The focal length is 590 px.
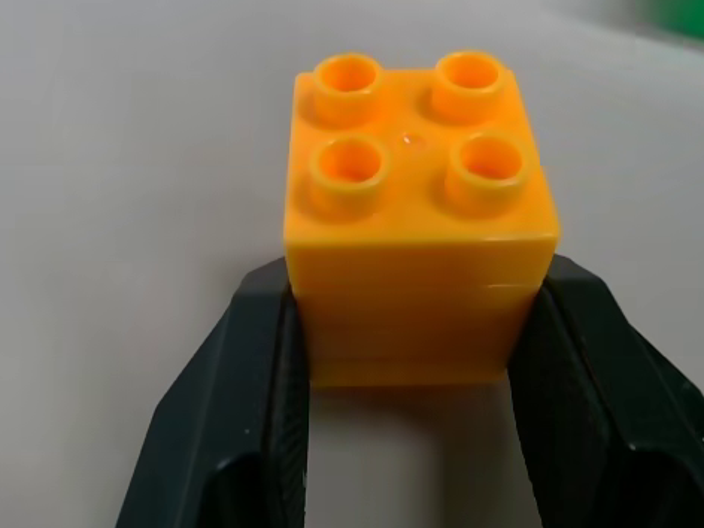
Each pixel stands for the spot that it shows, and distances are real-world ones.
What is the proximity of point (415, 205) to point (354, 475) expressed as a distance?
0.134ft

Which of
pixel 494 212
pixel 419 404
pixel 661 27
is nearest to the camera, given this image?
pixel 494 212

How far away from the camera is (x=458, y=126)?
7.9 cm

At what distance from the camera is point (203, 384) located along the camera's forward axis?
6.7cm

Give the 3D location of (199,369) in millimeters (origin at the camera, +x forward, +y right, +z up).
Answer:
(70, -18, -12)

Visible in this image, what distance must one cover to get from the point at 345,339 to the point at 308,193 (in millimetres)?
22

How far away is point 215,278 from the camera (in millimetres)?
106

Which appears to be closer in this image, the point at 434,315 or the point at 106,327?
the point at 434,315

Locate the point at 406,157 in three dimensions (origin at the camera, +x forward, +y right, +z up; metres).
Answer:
(0.076, 0.007, 0.014)

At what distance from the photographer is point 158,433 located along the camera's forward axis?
0.063 meters

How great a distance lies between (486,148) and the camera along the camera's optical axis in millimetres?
73

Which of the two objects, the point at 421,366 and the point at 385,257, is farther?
the point at 421,366

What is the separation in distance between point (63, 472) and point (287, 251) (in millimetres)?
52

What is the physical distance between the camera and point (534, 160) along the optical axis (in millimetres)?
74

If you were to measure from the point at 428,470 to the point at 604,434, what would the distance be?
33 millimetres

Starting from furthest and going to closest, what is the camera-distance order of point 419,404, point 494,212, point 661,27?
point 661,27, point 419,404, point 494,212

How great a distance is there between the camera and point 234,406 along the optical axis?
62mm

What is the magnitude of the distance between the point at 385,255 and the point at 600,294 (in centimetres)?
2.9

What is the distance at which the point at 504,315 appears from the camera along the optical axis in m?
0.079

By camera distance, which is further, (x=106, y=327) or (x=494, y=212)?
(x=106, y=327)

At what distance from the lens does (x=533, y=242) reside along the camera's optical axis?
68 mm

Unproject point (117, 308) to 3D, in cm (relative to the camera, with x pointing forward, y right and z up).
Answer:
(10.4, -4.2, -0.8)

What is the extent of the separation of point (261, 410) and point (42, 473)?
0.160ft
